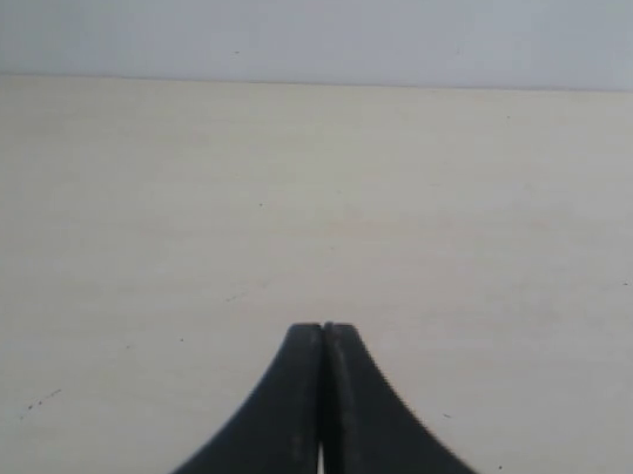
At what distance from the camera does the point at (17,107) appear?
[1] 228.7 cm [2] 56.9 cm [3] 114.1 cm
[2]

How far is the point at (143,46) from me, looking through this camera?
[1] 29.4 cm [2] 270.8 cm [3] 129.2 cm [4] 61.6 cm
[4]

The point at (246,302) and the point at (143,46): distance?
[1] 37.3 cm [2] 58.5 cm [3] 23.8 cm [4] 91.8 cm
[1]

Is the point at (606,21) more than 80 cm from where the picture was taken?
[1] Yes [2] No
[2]

